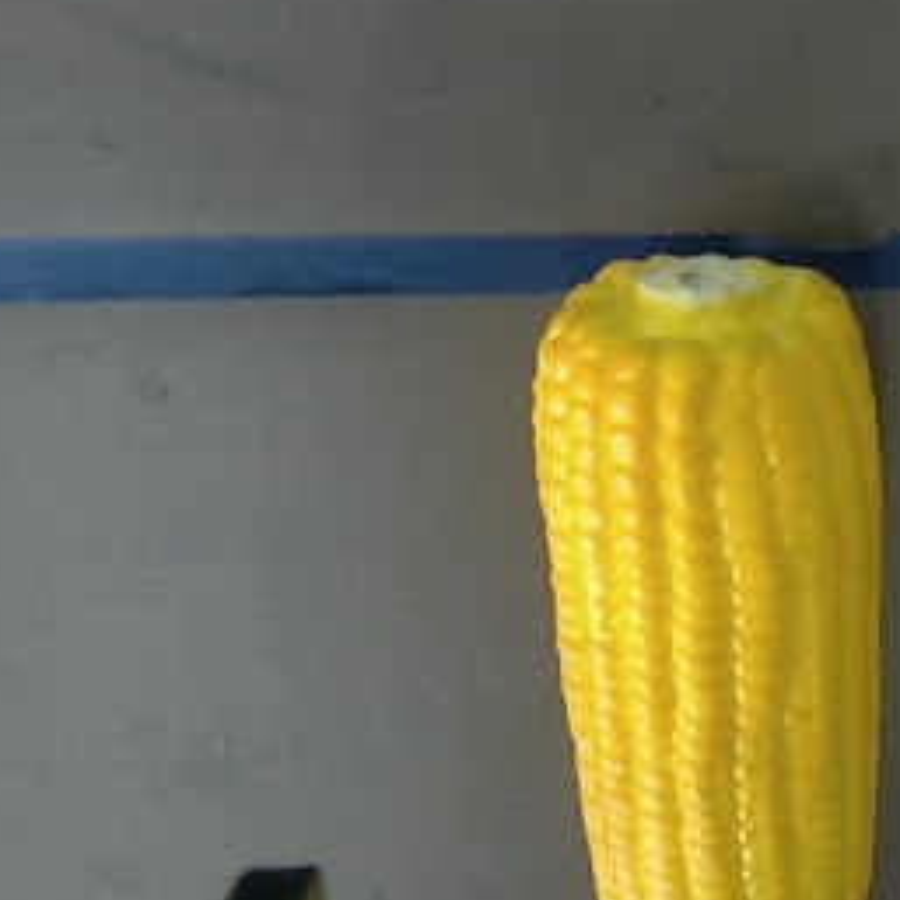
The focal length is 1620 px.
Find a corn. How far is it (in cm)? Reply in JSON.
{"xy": [709, 453], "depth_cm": 22.1}
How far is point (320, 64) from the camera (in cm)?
23.8
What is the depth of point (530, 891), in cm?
30.0
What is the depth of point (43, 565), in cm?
26.1
